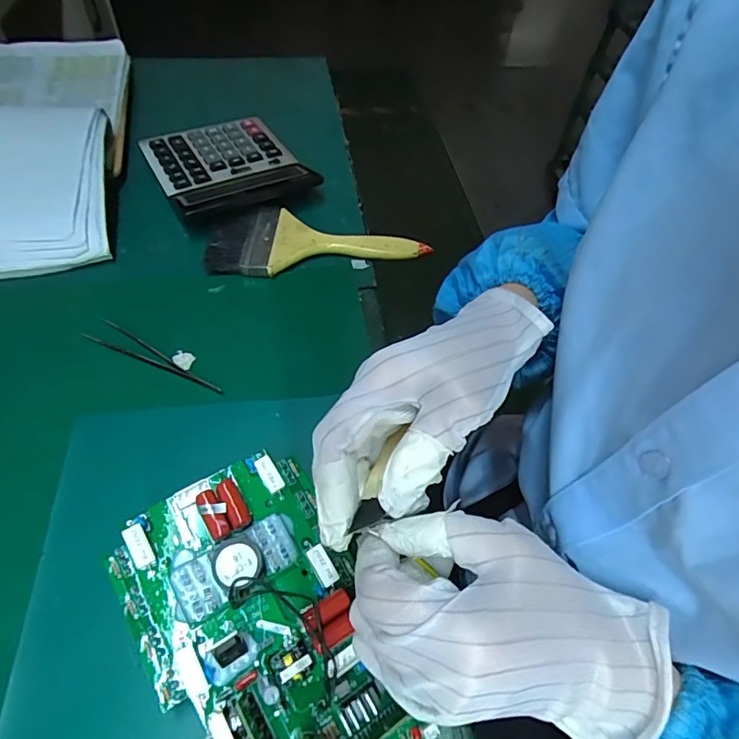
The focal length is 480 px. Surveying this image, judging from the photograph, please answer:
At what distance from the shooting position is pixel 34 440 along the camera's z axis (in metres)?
0.419

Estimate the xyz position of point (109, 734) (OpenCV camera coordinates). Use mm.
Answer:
(-138, 193, 256)

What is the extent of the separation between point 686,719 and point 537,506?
15.2cm

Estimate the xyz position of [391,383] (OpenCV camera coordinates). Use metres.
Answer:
(0.010, 0.007, 0.224)

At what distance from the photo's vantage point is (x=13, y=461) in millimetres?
411

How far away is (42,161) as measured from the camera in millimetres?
454

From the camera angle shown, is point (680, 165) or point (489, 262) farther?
point (489, 262)

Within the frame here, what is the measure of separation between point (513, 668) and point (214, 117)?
2.759ft

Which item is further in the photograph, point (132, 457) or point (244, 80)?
point (244, 80)

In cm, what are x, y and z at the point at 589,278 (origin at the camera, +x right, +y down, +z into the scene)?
(11.1, -4.6, 24.3)

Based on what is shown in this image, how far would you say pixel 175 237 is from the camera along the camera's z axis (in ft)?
1.599

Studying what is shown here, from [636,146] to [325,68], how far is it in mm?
635

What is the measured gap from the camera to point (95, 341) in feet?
1.312

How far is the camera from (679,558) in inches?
7.57

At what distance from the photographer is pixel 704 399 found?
0.175 m

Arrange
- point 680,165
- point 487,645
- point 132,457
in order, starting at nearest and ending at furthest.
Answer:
point 487,645 → point 680,165 → point 132,457

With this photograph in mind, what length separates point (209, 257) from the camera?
17.63 inches

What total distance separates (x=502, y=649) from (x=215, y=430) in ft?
0.823

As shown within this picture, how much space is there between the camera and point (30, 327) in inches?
16.46

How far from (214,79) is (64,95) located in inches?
8.06

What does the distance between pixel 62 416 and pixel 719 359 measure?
461mm

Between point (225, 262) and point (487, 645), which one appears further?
point (225, 262)

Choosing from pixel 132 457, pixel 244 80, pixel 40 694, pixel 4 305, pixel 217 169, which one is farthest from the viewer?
pixel 244 80
